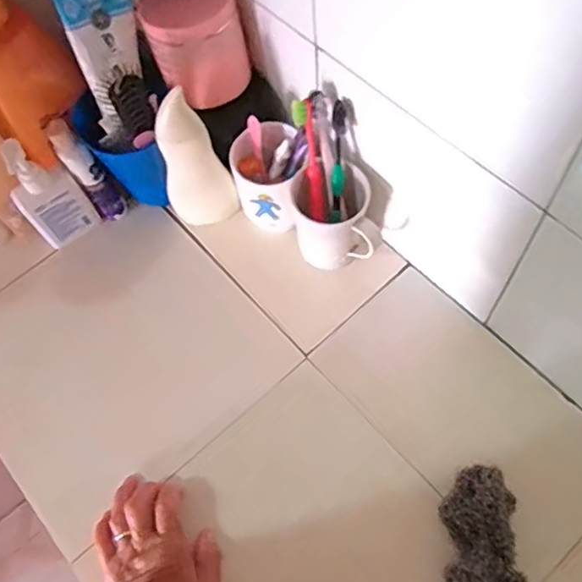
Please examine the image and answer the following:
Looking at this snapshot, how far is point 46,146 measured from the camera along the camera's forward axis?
2.012 ft

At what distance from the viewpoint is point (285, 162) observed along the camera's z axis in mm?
612

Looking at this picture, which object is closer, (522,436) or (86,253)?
(522,436)

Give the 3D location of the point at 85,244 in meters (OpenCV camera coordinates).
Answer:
(-0.239, -0.054, 0.701)

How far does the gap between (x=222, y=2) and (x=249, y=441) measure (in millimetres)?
416

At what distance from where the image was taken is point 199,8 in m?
0.561

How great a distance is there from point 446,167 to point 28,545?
116.6cm

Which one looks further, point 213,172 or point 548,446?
point 213,172

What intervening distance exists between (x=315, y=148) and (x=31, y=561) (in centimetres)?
111.7

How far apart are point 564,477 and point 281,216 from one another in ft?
1.274

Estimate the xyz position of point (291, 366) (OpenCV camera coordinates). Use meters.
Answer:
(0.001, 0.080, 0.624)

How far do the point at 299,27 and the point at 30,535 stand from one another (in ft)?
3.853

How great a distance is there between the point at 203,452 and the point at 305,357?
14.2cm

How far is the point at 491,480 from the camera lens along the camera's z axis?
0.513 metres

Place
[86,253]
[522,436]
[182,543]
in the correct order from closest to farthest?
[182,543], [522,436], [86,253]

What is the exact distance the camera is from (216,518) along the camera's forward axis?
565 millimetres

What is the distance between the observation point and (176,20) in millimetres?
568

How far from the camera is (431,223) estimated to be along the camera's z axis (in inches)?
24.04

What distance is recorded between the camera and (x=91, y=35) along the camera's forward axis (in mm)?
554

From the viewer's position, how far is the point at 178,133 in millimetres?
580

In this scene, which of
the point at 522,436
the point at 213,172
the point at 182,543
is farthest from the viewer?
the point at 213,172

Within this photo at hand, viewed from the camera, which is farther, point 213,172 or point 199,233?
point 199,233

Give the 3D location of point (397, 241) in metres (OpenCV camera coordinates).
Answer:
(0.114, -0.053, 0.636)
